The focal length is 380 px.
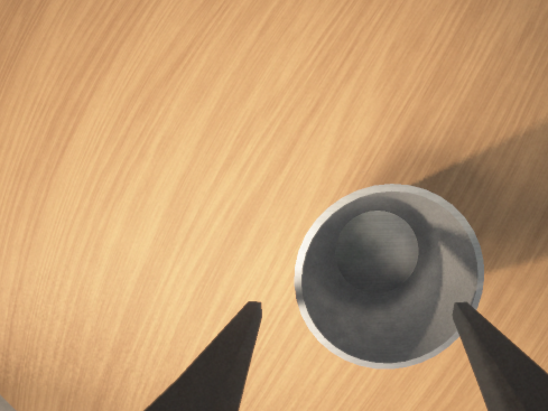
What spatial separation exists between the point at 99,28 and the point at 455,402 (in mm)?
382

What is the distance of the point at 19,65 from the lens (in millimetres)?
273

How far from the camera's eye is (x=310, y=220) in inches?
9.06

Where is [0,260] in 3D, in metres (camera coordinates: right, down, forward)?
(-0.253, 0.049, 0.284)

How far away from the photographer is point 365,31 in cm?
21.8

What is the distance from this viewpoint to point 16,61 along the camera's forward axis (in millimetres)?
274

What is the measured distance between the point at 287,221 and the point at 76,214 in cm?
16.2

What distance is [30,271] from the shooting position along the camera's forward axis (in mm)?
276

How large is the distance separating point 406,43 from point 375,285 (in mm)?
154

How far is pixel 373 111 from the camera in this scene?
22.0 centimetres

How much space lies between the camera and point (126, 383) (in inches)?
10.38

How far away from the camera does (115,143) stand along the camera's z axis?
9.99 inches

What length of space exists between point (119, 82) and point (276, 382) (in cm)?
23.7

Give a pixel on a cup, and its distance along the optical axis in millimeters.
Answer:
[388, 276], 219 millimeters

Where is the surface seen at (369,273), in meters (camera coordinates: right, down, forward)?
(0.057, 0.042, 0.221)
